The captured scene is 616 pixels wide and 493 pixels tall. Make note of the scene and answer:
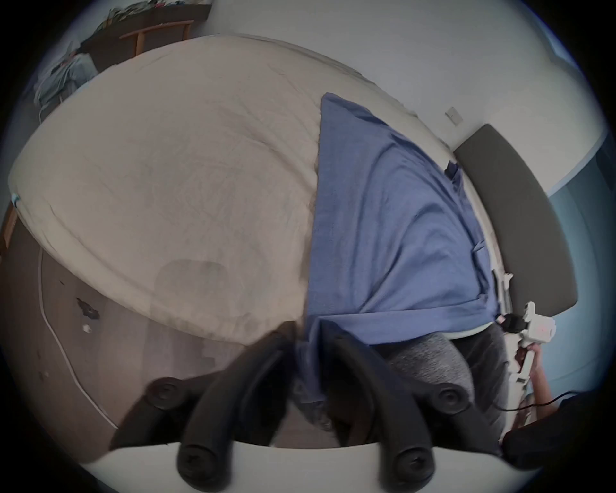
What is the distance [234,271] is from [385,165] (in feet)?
0.86

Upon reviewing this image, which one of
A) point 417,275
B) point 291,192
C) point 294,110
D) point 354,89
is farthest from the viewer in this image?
point 354,89

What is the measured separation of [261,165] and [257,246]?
8.0 cm

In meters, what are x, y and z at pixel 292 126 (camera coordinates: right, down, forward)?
(-0.021, -0.152, 0.197)

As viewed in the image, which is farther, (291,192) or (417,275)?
(417,275)

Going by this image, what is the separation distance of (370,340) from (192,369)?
0.14 m

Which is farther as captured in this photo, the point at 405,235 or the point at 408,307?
the point at 405,235

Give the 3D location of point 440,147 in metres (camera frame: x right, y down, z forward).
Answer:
(0.807, -0.608, 0.812)

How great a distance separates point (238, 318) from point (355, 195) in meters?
0.17

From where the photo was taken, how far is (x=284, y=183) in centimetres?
15.9

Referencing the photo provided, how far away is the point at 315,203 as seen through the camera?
0.556ft

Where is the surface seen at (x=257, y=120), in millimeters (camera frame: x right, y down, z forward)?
(-60, -150, 177)

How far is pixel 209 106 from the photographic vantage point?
15.8 cm

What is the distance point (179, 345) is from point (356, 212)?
0.19 m

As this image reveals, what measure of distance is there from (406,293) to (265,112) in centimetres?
27.3

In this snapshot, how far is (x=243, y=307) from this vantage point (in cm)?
11.2

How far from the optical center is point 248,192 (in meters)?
0.14

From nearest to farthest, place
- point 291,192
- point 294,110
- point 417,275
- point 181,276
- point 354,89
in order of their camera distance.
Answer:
point 181,276
point 291,192
point 417,275
point 294,110
point 354,89

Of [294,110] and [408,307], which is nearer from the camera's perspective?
[408,307]

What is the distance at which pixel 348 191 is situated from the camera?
193mm

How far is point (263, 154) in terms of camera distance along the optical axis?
16.1cm

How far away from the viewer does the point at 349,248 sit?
0.16m

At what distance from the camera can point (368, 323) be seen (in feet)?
0.45
